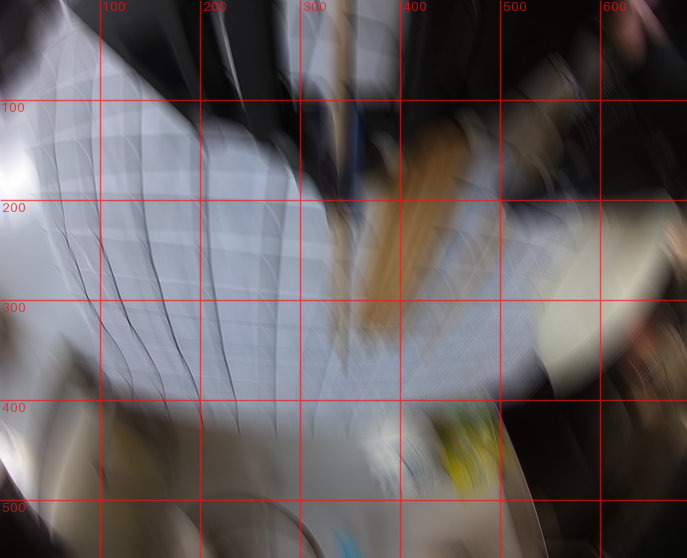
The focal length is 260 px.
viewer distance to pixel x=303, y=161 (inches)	3.4
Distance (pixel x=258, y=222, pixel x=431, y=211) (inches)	4.1
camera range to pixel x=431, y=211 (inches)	6.0
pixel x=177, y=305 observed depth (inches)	7.2
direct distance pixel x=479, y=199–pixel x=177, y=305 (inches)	9.5
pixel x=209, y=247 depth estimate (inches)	6.2
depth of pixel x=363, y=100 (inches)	2.5
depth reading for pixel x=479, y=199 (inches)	6.3
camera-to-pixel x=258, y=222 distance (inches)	6.0
